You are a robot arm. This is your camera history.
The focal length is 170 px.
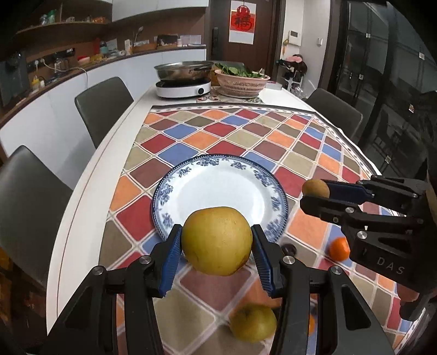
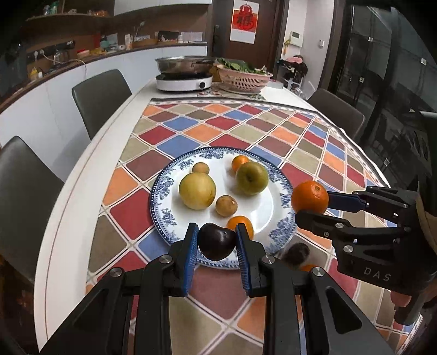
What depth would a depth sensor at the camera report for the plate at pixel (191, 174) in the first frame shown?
It's about 12.0 in away.
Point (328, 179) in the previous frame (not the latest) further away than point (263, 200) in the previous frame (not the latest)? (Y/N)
Y.
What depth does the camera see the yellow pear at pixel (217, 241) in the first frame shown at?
The depth is 3.4 in.
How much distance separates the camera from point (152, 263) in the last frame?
2.8 in or so.
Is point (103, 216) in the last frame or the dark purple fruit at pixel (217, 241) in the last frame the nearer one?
Going with the dark purple fruit at pixel (217, 241) in the last frame.
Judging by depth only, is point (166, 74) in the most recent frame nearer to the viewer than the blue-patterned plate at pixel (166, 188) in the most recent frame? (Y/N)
N.
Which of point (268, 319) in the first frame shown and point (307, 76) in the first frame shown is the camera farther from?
Point (307, 76) in the first frame shown, by depth.
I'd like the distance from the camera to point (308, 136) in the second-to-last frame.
Roughly 17.9 in from the viewpoint.
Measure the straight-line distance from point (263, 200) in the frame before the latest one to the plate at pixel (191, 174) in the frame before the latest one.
Roughly 5.4 in.
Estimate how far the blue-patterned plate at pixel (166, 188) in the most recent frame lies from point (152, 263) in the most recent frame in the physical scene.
Around 7.0 in, point to point.
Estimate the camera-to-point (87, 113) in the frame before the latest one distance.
Point (87, 113) in the frame before the latest one sits about 19.3 in away.
